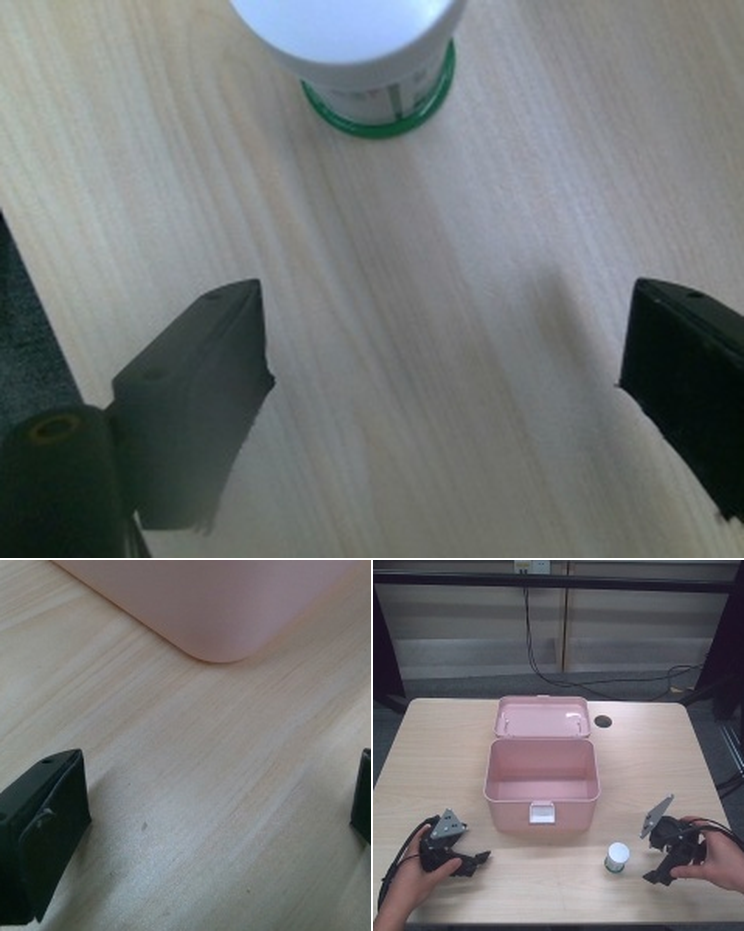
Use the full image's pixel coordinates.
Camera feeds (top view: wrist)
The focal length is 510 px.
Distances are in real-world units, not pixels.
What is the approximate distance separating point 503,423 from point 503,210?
0.186 feet

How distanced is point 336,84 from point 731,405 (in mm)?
77

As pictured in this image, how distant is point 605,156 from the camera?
126 mm

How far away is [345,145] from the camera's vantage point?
133 mm

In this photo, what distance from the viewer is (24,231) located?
0.465 ft

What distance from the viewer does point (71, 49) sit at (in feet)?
0.45

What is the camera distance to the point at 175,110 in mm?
136

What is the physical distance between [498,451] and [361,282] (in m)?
0.06

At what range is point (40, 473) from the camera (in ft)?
0.19

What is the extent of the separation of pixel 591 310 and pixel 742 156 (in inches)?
2.12

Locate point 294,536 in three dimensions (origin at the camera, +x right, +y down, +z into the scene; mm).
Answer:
(-21, 71, 141)

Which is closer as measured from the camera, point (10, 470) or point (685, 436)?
point (10, 470)

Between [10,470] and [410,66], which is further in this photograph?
[410,66]

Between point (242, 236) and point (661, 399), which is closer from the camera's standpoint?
point (661, 399)

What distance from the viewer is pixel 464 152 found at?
12.9 cm

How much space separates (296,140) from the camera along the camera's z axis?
134 millimetres

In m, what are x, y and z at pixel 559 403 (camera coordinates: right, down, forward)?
(0.050, 0.033, 0.131)
